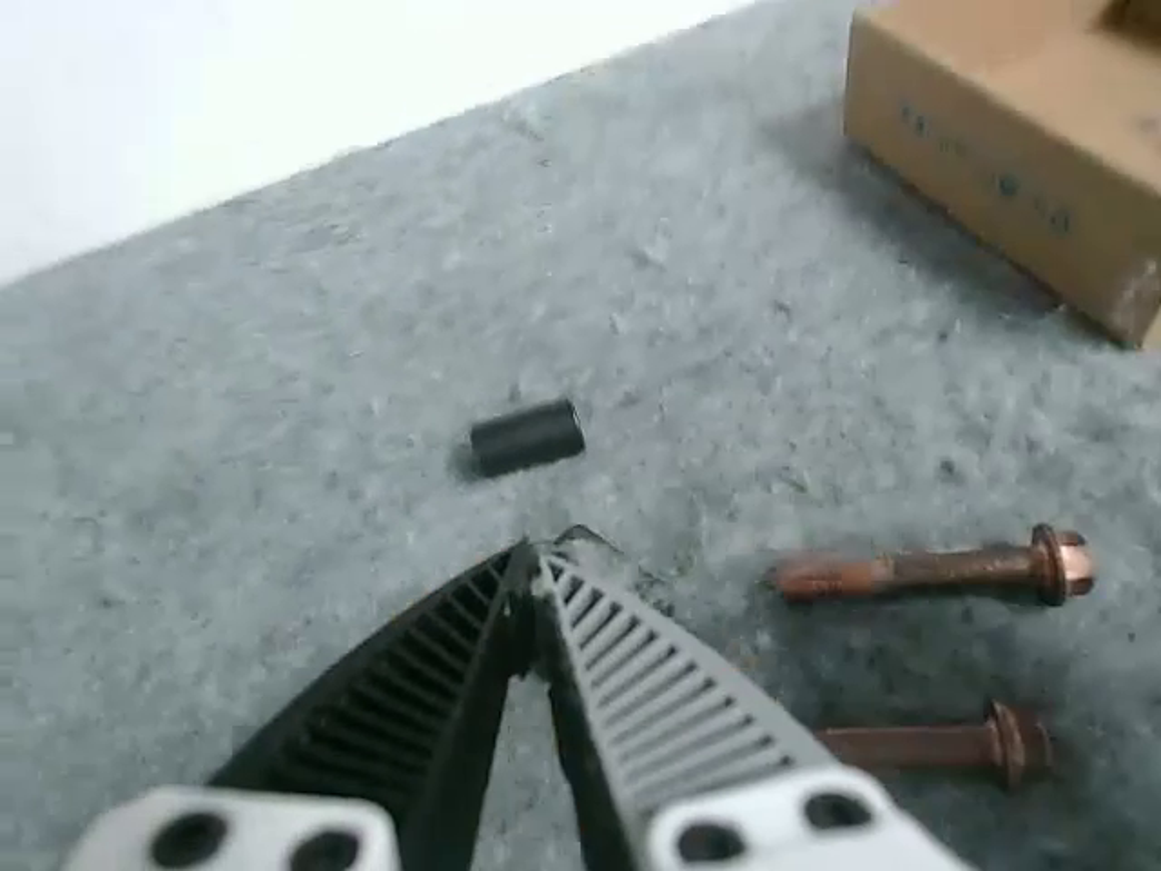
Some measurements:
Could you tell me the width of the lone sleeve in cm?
roughly 1.8 centimetres
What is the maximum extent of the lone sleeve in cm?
It comes to about 3.4 centimetres.
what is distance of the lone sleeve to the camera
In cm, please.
Close to 25.5 centimetres.
